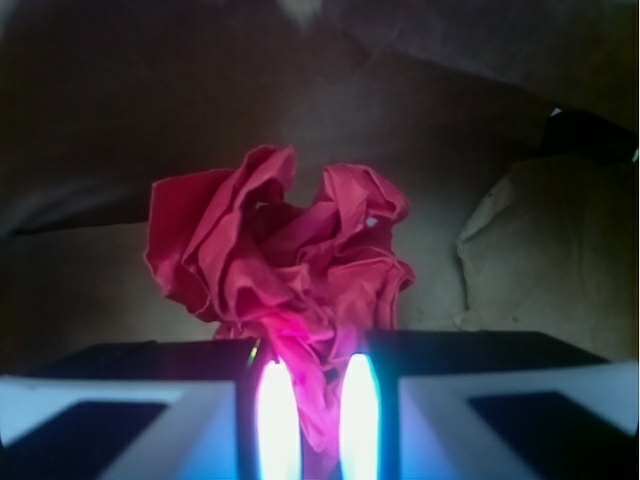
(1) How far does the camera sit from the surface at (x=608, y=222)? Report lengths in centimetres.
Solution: 12.0
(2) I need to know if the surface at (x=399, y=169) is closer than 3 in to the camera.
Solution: Nope
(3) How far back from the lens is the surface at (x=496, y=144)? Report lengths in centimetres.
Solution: 13.3
